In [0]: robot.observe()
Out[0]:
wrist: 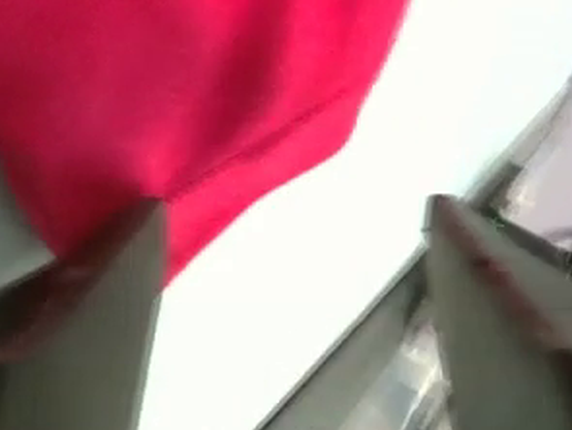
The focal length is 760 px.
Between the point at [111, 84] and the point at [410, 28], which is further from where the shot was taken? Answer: the point at [410, 28]
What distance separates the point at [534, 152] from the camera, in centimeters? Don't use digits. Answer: sixty-eight centimetres
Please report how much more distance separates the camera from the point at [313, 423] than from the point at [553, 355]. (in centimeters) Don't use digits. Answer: thirty-three centimetres
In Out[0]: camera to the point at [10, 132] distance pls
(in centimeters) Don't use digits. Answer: eleven centimetres
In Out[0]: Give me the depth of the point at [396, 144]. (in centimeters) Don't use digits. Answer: thirty centimetres
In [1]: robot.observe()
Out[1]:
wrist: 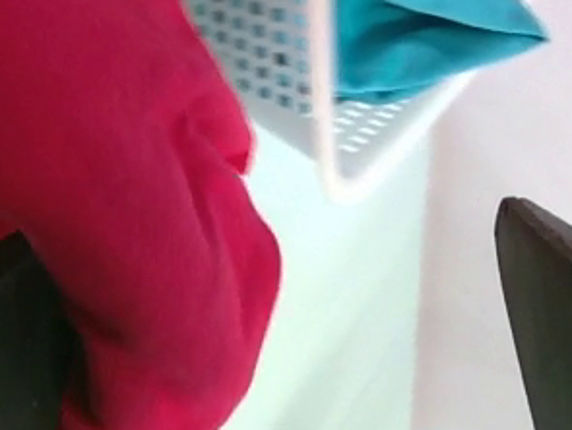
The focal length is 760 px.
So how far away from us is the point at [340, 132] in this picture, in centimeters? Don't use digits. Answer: thirty-nine centimetres
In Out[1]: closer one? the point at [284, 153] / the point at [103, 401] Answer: the point at [103, 401]
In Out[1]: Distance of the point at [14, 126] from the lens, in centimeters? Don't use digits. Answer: eleven centimetres
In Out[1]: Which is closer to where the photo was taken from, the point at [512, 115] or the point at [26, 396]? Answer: the point at [26, 396]
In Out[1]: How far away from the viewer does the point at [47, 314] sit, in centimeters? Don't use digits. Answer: twelve centimetres
